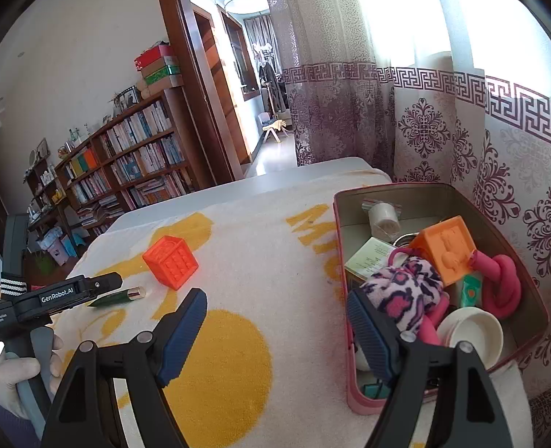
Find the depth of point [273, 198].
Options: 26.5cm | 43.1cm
43.1cm
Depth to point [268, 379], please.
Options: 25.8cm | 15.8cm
15.8cm
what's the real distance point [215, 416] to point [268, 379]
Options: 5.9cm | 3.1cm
5.9cm
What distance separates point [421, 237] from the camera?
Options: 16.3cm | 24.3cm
16.3cm
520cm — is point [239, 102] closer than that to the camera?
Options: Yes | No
Yes
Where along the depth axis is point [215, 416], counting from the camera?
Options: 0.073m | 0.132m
0.132m
